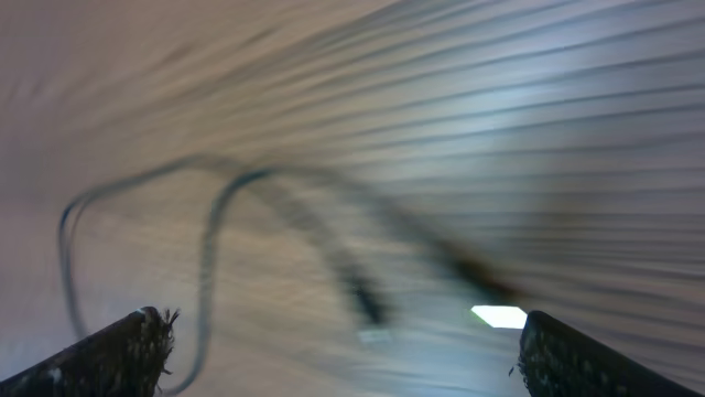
Depth-wise, of the spot at pixel (268, 355) and the spot at pixel (369, 41), the nearer is the spot at pixel (369, 41).
Between the spot at pixel (206, 300) and the spot at pixel (324, 183), the one that comes first in depth is the spot at pixel (324, 183).
The depth of the spot at pixel (302, 351) is 22.7cm.
The direct distance between the spot at pixel (33, 229) and the spot at pixel (206, 300) works out to 24.3cm.
Looking at the spot at pixel (611, 269) and the spot at pixel (33, 229), what sits nearer the lens is the spot at pixel (611, 269).
distance from the spot at pixel (369, 41) to the spot at pixel (611, 269) is roughly 15.0cm
